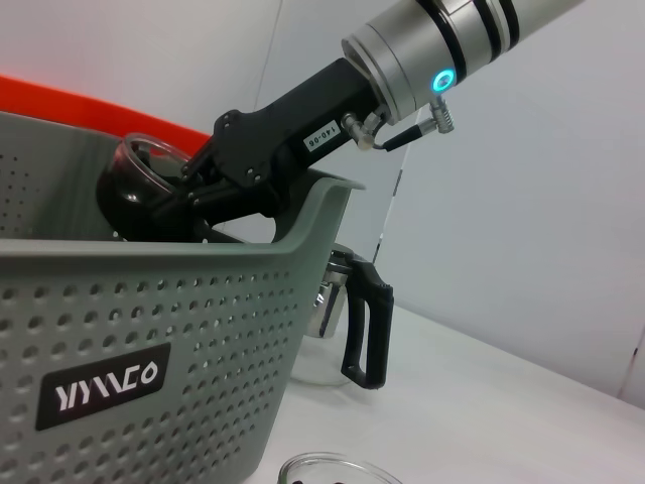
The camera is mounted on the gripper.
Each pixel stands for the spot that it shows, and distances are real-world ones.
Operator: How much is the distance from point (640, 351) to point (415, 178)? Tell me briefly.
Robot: approx 0.387 meters
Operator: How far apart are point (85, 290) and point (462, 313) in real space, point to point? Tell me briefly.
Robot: Roughly 0.773 meters in a straight line.
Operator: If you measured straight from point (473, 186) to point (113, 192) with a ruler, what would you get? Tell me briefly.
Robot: Around 0.641 meters.
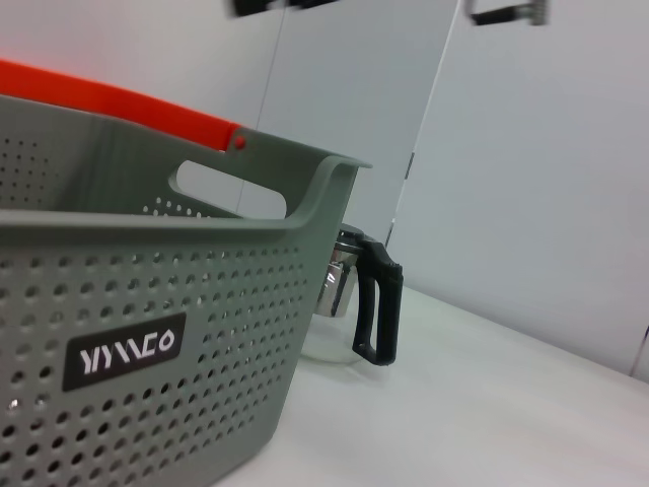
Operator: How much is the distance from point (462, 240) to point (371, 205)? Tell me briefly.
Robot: approx 0.150 meters
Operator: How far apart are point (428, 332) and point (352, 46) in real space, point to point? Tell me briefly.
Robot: Roughly 0.360 meters in a straight line.
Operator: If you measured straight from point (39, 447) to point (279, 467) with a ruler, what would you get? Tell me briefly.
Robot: Around 0.188 meters.
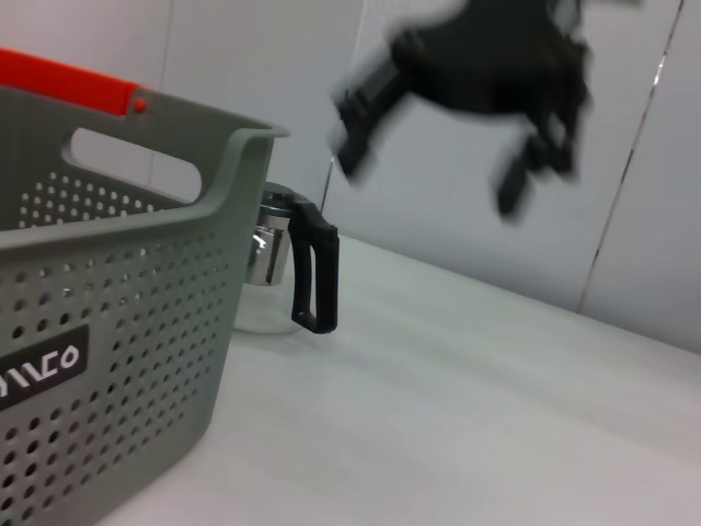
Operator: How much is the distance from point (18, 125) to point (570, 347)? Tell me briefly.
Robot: approx 0.575 meters
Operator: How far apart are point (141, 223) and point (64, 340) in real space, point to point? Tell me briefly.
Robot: Roughly 0.054 meters in a straight line.
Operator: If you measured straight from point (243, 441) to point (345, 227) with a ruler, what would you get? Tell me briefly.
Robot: Around 0.603 meters.
